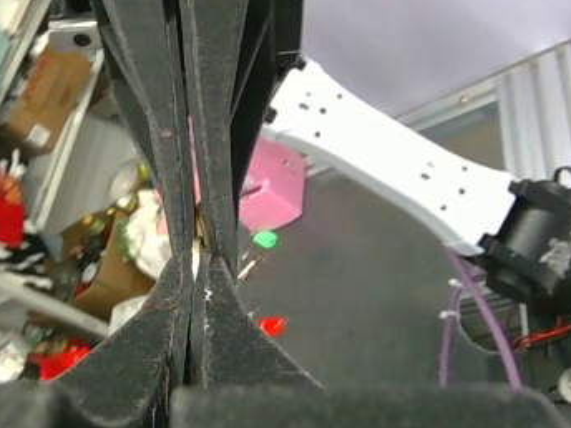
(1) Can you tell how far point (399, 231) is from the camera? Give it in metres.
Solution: It's 0.775 metres away.
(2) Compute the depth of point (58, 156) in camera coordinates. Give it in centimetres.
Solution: 225.2 centimetres, roughly.
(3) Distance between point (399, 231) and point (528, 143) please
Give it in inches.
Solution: 6.7 inches
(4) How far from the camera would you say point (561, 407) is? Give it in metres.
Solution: The camera is 0.566 metres from point (561, 407).
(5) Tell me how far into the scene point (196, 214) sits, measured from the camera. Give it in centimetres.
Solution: Approximately 15.5 centimetres.
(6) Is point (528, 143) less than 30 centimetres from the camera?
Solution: no
